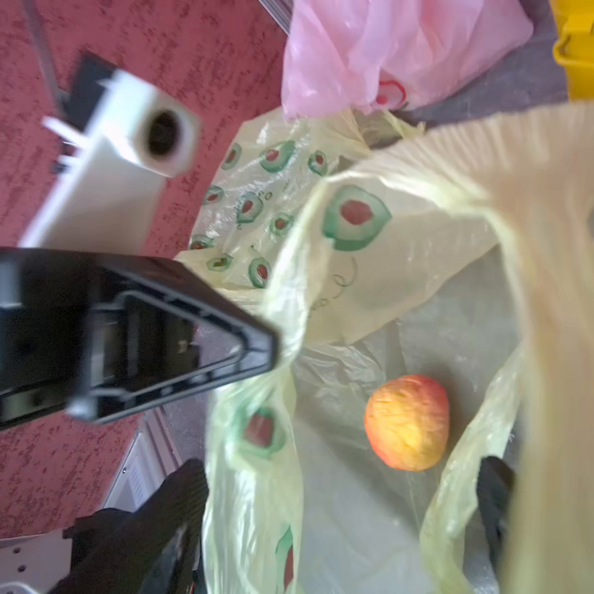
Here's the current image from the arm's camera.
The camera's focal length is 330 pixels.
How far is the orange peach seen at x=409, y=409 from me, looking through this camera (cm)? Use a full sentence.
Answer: The depth of the orange peach seen at x=409, y=409 is 25.7cm.
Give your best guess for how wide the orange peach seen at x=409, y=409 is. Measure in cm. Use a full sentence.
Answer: The orange peach seen at x=409, y=409 has a width of 6.5cm.
